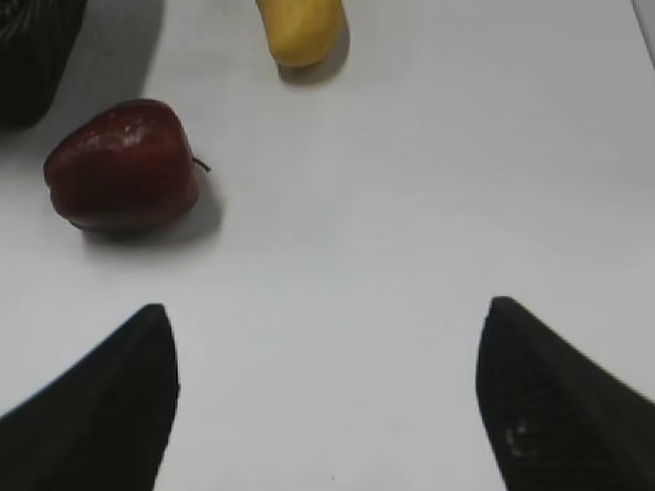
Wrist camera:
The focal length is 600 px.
Q1. How far away from the viewer does the red apple seen at (123, 165) sit, in centimeters?
A1. About 31 cm

Q2. please estimate depth for the yellow-orange oval fruit seen at (297, 5)
(in centimeters)
A2. About 39 cm

Q3. Tell me how far it is between the yellow-orange oval fruit seen at (297, 5) and the red apple seen at (123, 165). (in centimeters)
A3. About 16 cm

Q4. which is nearer, the spot at pixel (470, 57) or the spot at pixel (265, 360)
A4. The spot at pixel (265, 360)

